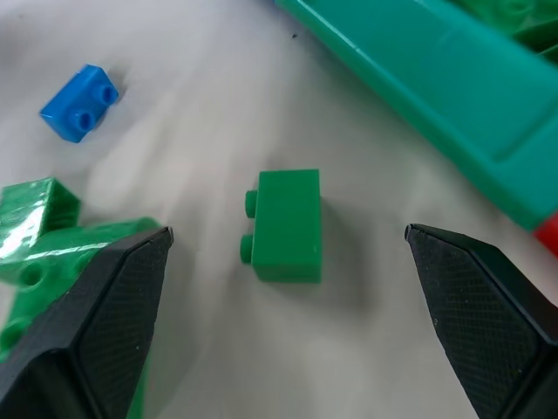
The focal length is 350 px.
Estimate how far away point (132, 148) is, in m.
0.142
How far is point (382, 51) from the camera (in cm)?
9.7
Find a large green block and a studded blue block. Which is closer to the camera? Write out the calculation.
Large green block: at (283, 248), depth ≈ 9.1 cm
Studded blue block: at (74, 111), depth ≈ 13.7 cm
Depths: 9.1 < 13.7
Closer to the camera: large green block
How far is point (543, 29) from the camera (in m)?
0.102
